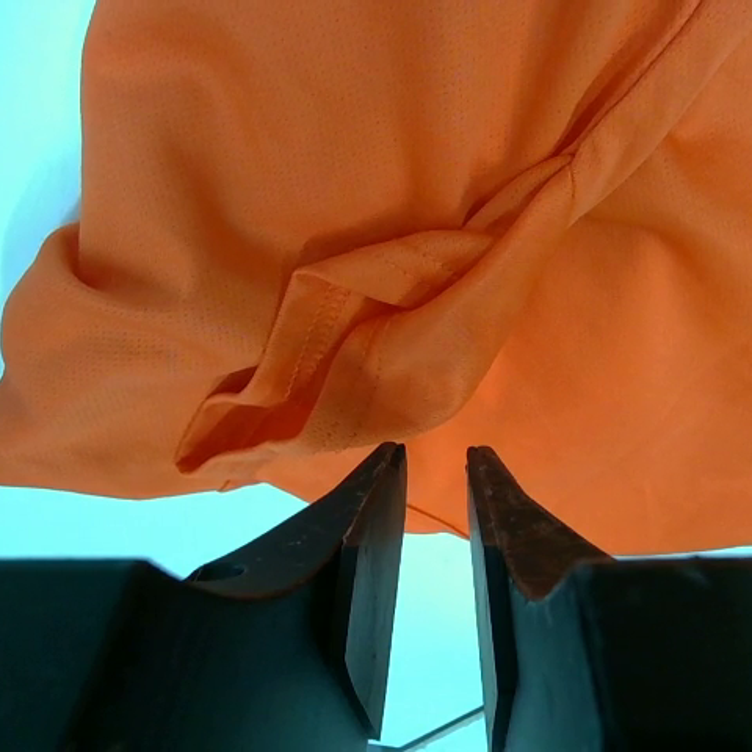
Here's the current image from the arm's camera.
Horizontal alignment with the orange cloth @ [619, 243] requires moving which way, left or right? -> right
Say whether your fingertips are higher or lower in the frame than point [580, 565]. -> higher
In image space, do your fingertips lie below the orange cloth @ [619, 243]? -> yes
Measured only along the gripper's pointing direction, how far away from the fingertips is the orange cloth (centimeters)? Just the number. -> 6.4
